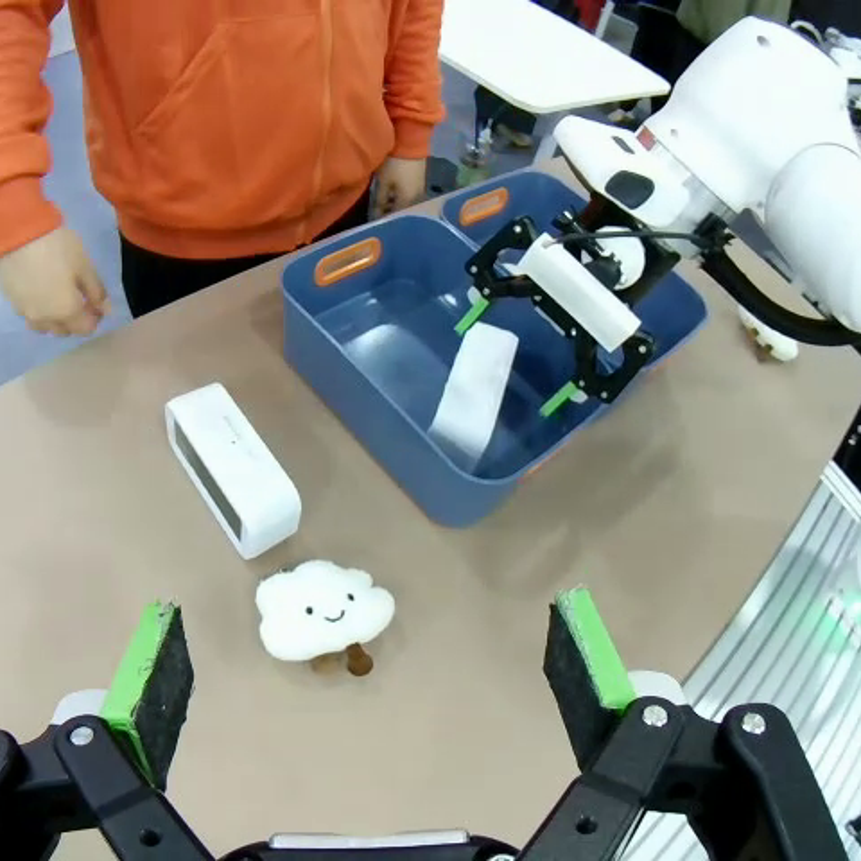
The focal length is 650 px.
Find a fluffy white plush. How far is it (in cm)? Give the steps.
Location: (320, 608)
Endpoints: (260, 622), (386, 591)
Apparent span = sqrt((386 - 260)**2 + (622 - 591)**2) = 130 px
Actual span ~ 9.6 cm
Distance = focal length * actual span / apparent span = 650 * 9.6 / 130 = 48.0 cm
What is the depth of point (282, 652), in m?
0.443
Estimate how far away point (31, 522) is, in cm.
49.2
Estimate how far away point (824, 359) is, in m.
0.797
